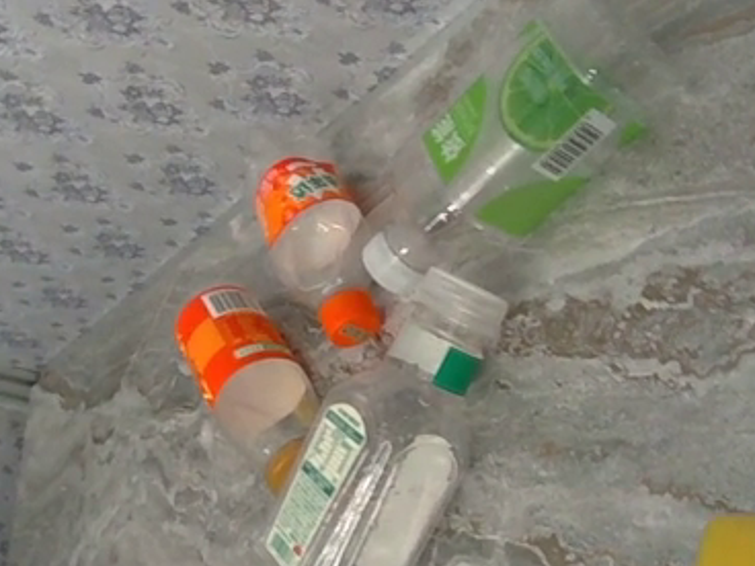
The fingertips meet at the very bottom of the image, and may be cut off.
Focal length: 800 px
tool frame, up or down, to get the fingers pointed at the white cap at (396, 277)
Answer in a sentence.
Go down.
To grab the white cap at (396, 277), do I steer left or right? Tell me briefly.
Right.
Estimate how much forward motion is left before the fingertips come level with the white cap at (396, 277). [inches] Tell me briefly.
Looks like 10.9 in.
